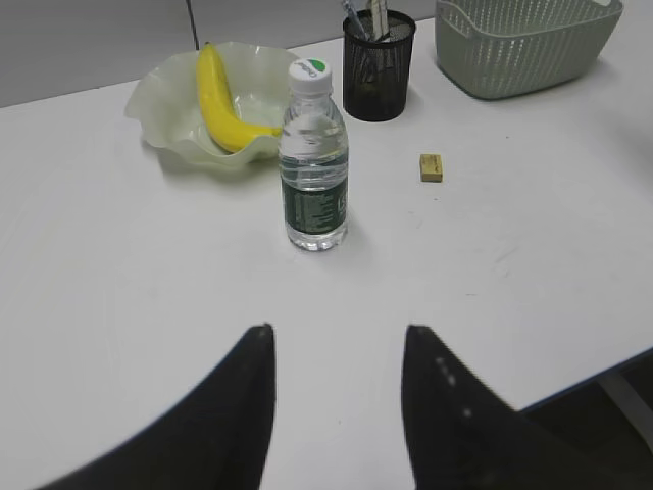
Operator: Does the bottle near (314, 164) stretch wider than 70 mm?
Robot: No
